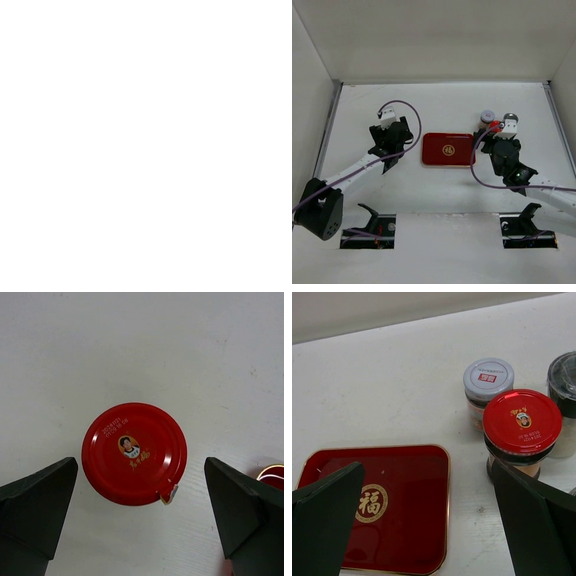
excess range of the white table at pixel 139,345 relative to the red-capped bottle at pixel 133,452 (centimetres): 18.0
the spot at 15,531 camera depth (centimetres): 8.2
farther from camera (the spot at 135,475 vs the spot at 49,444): spot at 49,444
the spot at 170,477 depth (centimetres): 13.5
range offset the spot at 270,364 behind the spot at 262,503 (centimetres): 23.5
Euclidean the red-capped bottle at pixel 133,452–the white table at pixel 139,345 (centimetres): 22.4
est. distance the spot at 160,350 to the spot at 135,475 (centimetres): 23.0
